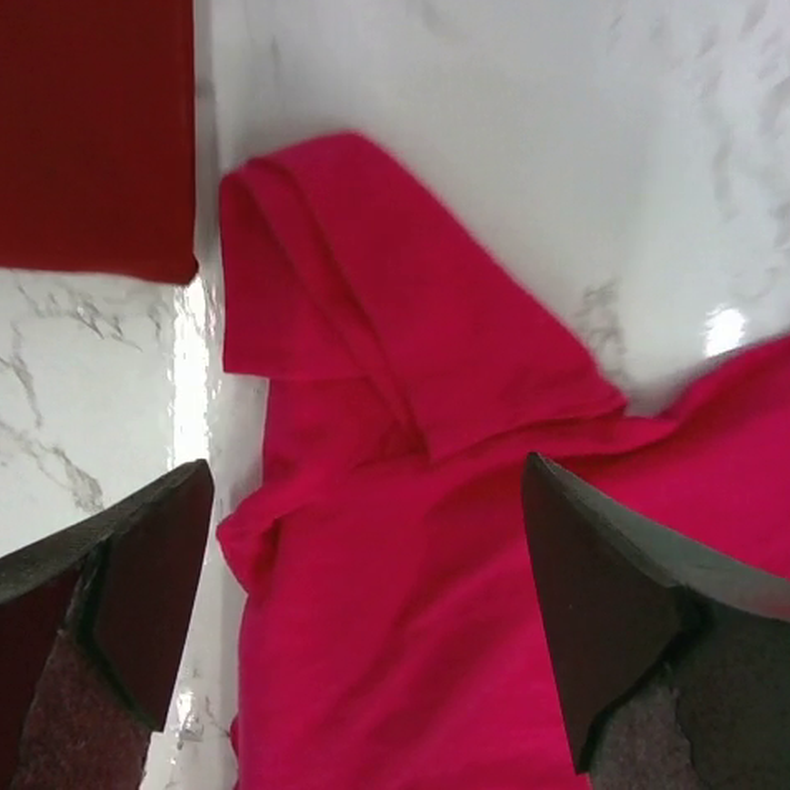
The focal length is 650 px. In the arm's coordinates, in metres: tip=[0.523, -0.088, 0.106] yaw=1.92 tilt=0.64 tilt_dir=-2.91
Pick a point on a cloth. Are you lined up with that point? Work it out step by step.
Cloth: pixel (396, 673)
Where the gripper would land, going straight down: (347, 401)
Gap right in the picture: about 0.018 m
Gap up in the picture: about -0.113 m
Picture right, in the arm's axes = (cos(yaw), sin(yaw)) = (cos(1.92), sin(1.92)) = (-0.342, 0.940)
Picture up, in the arm's axes = (-sin(yaw), cos(yaw)) = (-0.940, -0.342)
Move = gap right * picture right + gap up * picture up = 0.018 * (-0.342, 0.940) + (-0.113) * (-0.940, -0.342) = (0.100, 0.056) m
New position = tip + move = (0.523, -0.088) + (0.100, 0.056) = (0.623, -0.032) m
Distance to move = sqrt(0.100^2 + 0.056^2) = 0.115 m
Lined up (within 0.02 m)? 0.115 >= 0.02, so no
